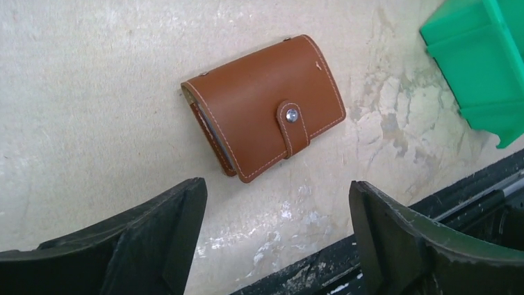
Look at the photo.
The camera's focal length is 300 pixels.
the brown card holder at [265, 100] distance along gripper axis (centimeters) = 7.3
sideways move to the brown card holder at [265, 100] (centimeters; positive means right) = -1.1
